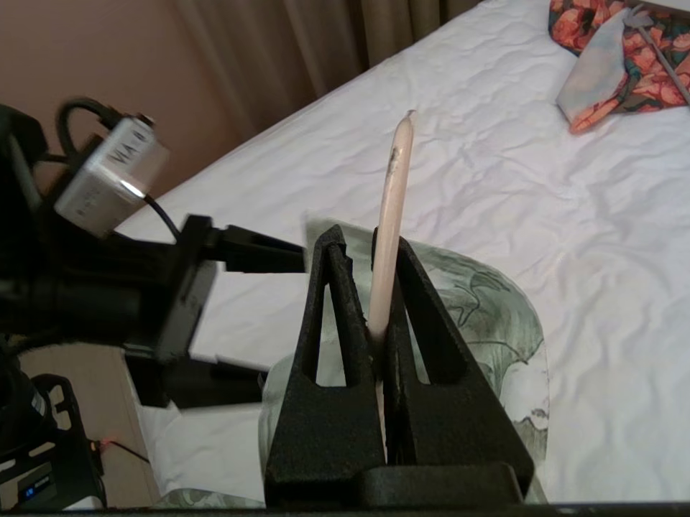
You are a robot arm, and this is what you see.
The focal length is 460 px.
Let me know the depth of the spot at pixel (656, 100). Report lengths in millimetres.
Roughly 737 mm from the viewpoint.
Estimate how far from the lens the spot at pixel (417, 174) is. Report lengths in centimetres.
Approximately 78.1 cm.
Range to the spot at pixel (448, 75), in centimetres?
Approximately 90.2 cm.
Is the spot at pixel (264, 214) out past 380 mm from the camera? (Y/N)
Y
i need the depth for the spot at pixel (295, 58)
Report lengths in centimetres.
It's about 168.1 cm away.
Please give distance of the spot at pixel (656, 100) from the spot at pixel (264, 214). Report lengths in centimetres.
65.4 cm
